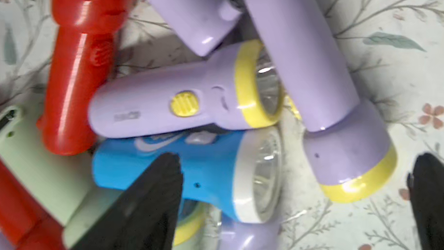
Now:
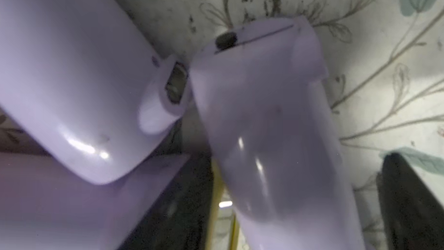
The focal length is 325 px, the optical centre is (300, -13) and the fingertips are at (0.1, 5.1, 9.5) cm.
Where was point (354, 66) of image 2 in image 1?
out of view
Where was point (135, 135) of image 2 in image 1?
[218, 20]
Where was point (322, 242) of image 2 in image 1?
[317, 58]
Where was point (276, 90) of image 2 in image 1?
out of view
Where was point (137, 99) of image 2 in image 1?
[217, 5]
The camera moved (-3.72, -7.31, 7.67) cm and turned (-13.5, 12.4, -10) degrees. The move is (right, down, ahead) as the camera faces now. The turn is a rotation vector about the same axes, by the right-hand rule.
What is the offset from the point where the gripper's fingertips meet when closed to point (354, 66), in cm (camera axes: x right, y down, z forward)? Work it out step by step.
Same point in image 1: out of view, so can't triangulate
Depth ≈ 11.3 cm
Right of the camera = (x - centre x) * depth / focal length = (354 - 300) * 11.3 / 325 = 1.9 cm
Down from the camera = (y - centre y) * depth / focal length = (66 - (-13)) * 11.3 / 325 = 2.7 cm
From the fingertips = (right, down, depth) - fingertips = (1.9, 2.7, 11.3) - (0.1, 5.1, 9.5) = (1.8, -2.4, 1.8) cm
If I closed now, would that point be between the fingertips? no
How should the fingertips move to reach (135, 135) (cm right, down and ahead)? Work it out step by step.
Same point in image 1: (218, 20)
Lens distortion: small
Corrected for the turn = (218, 20) rotated by (13.5, -12.4, 10) degrees = (138, -80)
Disparity in y = -80 - 135 = -215 px
Pixels from centre = -80 - (-13) = -67 px
Depth = (focal length * move down - pixels from centre * move ahead) / disparity = (325 * (-7.31) - (-67) * 7.67) / (-215) = (-2375.75 - (-513.89)) / (-215) = -1861.86 / (-215) = 8.7 cm
Right of the camera ≈ -4.4 cm
Down from the camera ≈ 3.7 cm
From the fingertips = (right, down, depth) - fingertips = (-4.4, 3.7, 8.7) - (0.1, 5.1, 9.5) = (-4.5, -1.4, -0.8) cm
If I closed now, would that point be between the fingertips? maybe
